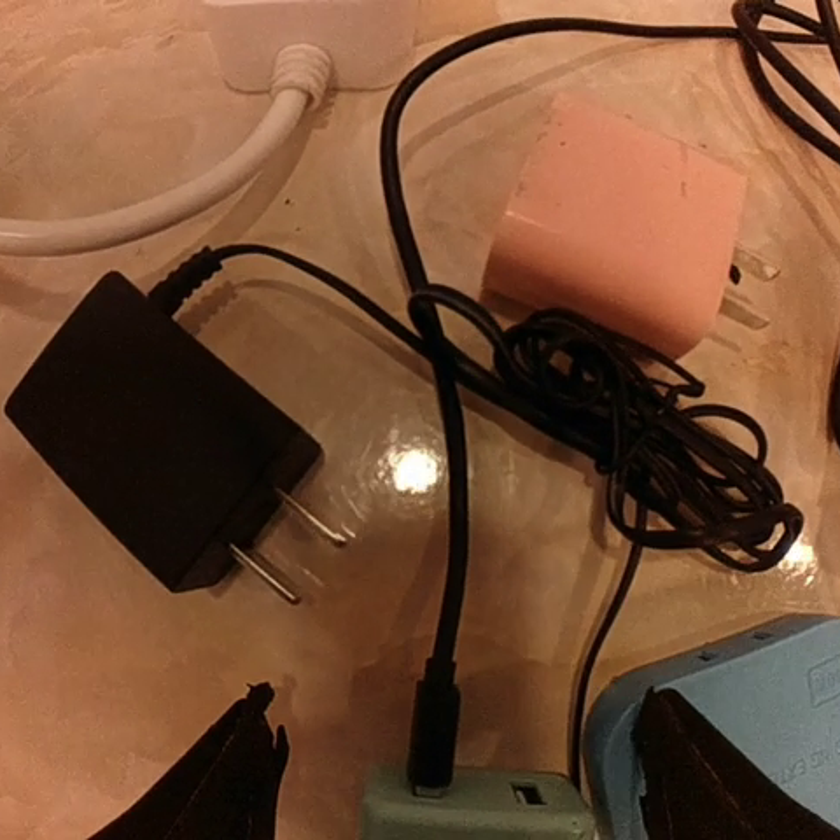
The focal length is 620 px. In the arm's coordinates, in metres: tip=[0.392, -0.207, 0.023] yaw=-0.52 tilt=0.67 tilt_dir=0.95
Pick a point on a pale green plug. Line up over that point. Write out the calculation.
Pale green plug: pixel (482, 811)
Going straight down, the gripper lands at: (454, 724)
Gap right in the image ≈ 0.004 m
Gap up in the image ≈ -0.014 m
Image right, in the arm's axes = (cos(yaw), sin(yaw)) = (cos(-0.52), sin(-0.52)) = (0.868, -0.497)
Image up, in the arm's axes = (-sin(yaw), cos(yaw)) = (0.497, 0.868)
Move = gap right · image right + gap up · image up = 0.004 · (0.868, -0.497) + (-0.014) · (0.497, 0.868) = (-0.003, -0.014) m
New position = tip + move = (0.392, -0.207) + (-0.003, -0.014) = (0.389, -0.221) m
Distance to move = √((-0.003)² + (-0.014)²) = 0.014 m
Already lined up (within 0.02 m)? 0.014 < 0.02, so yes
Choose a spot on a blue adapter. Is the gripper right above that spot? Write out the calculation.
Blue adapter: pixel (798, 693)
Going straight down, the gripper lands at: (454, 724)
Gap right in the image ≈ 0.067 m
Gap up in the image ≈ -0.002 m
Image right, in the arm's axes = (cos(yaw), sin(yaw)) = (cos(-0.52), sin(-0.52)) = (0.868, -0.497)
Image up, in the arm's axes = (-sin(yaw), cos(yaw)) = (0.497, 0.868)
Move = gap right · image right + gap up · image up = 0.067 · (0.868, -0.497) + (-0.002) · (0.497, 0.868) = (0.057, -0.035) m
New position = tip + move = (0.392, -0.207) + (0.057, -0.035) = (0.449, -0.242) m
Distance to move = √(0.057² + (-0.035)²) = 0.067 m
Lined up (within 0.02 m)? 0.067 ≥ 0.02, so no
